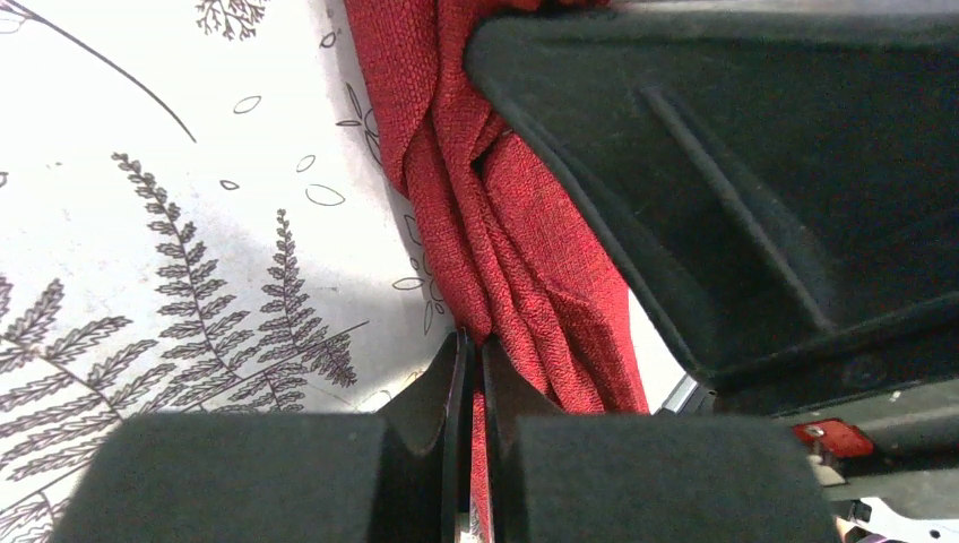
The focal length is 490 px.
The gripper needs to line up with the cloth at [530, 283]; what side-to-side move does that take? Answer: right 16 mm
